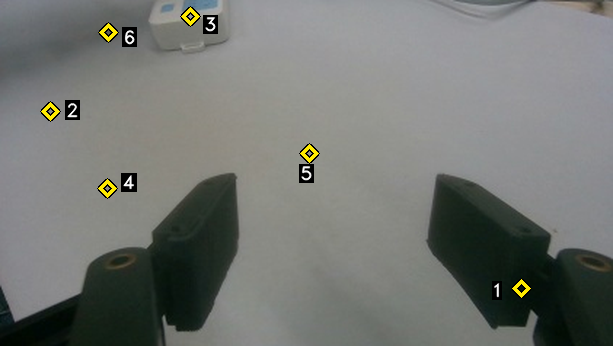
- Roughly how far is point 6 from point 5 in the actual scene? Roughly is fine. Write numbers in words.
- Twenty-eight centimetres
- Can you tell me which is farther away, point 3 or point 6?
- Point 6
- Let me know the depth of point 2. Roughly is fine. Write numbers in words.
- Twenty-six centimetres
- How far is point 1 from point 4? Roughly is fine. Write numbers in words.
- Twenty-three centimetres
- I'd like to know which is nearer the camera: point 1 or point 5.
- Point 1
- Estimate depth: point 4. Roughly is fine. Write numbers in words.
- Twenty-one centimetres
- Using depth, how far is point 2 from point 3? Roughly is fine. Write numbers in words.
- Fourteen centimetres
